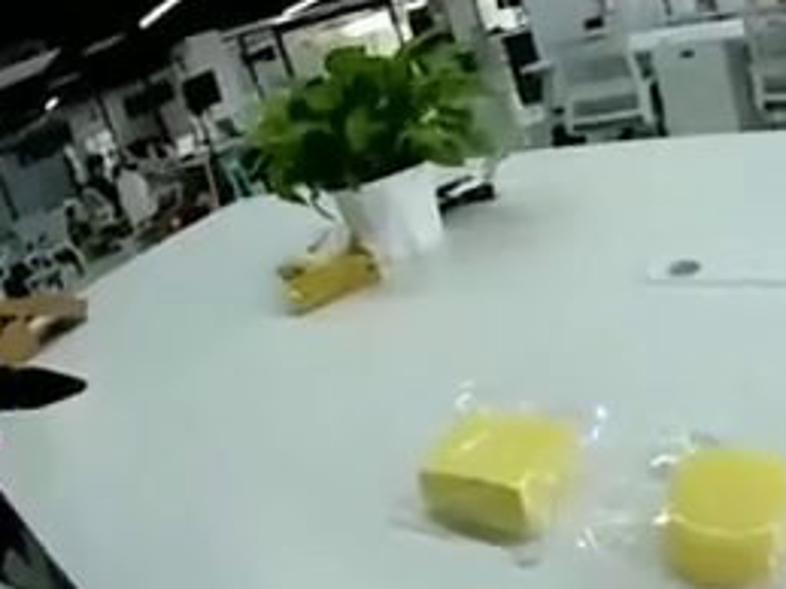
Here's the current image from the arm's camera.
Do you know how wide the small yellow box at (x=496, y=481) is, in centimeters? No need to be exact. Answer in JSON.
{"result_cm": 9}

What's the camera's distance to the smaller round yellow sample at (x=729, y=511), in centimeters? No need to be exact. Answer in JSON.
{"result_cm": 30}

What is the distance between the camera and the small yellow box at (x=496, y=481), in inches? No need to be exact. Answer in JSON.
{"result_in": 15}

